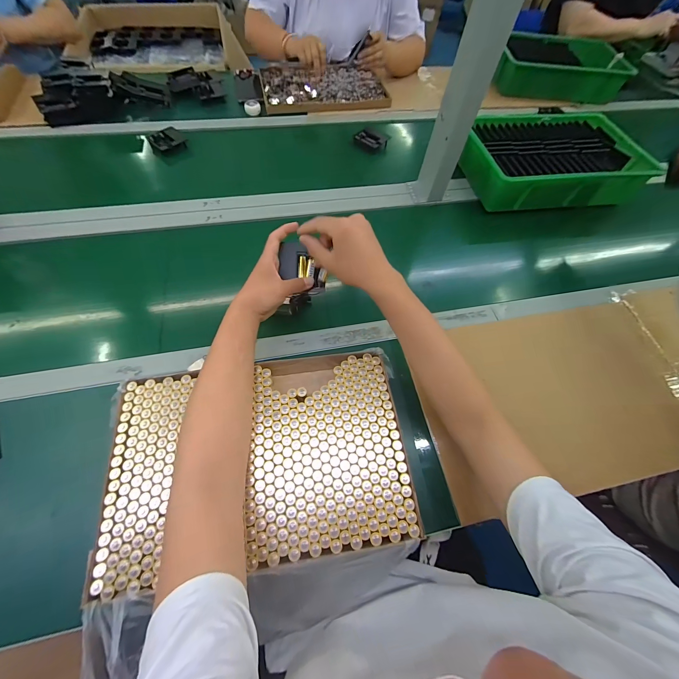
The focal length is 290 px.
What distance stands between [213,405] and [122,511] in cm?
16.8

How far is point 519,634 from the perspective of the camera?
0.775 feet

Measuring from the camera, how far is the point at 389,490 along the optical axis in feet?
1.222

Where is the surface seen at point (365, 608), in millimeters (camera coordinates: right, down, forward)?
(32, 331, 356)

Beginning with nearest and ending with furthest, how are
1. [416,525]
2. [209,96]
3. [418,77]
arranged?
1. [416,525]
2. [209,96]
3. [418,77]

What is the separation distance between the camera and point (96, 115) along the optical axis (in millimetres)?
805

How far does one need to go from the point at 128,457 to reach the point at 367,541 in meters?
0.318

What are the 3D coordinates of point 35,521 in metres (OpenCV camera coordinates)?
(-0.459, 0.275, 0.438)

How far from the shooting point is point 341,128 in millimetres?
904

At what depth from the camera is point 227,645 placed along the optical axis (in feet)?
0.681

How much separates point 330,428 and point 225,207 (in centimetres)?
56.2

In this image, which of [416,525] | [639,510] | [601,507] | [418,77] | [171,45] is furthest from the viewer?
[171,45]

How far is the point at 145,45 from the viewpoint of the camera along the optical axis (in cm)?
114.3

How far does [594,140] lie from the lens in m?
0.705

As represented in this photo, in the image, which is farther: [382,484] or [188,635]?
[382,484]

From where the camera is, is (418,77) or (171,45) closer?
(418,77)

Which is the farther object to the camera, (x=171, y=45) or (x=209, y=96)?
(x=171, y=45)

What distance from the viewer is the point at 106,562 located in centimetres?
32.3

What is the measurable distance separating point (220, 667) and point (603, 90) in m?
1.640

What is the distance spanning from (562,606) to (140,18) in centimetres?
204.4

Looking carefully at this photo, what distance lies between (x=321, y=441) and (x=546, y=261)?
92.1 centimetres

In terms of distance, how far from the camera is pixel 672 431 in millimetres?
548

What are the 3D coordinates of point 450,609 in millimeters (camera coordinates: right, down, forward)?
(114, 275, 296)
